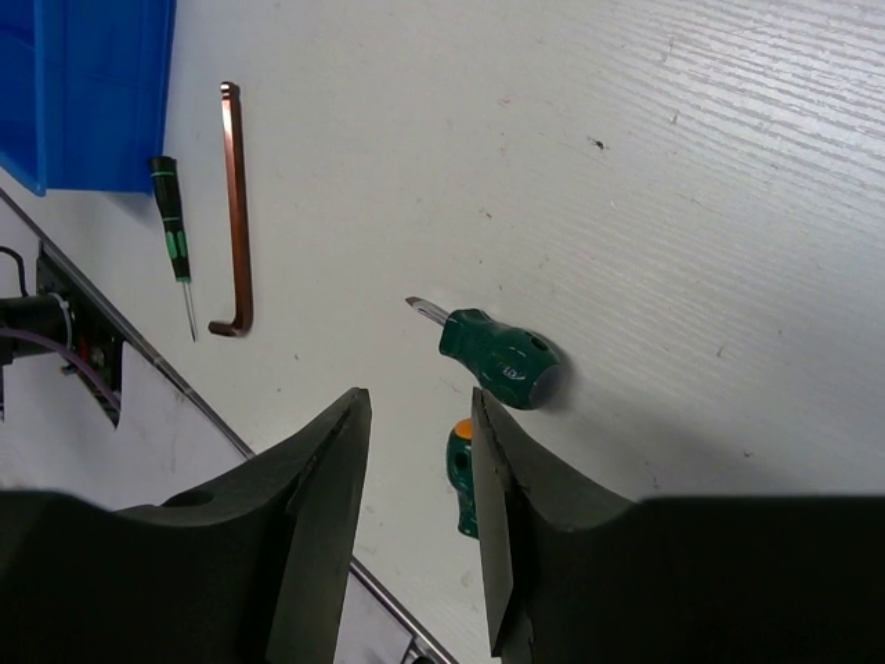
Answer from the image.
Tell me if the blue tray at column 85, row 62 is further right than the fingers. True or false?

False

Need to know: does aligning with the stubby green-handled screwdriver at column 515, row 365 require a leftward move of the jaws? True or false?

False

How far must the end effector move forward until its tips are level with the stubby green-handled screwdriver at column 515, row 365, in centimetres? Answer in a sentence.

Only counting the approach direction, the stubby green-handled screwdriver at column 515, row 365 is forward of the fingertip plane by 5.9 cm.

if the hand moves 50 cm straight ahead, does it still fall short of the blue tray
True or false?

False

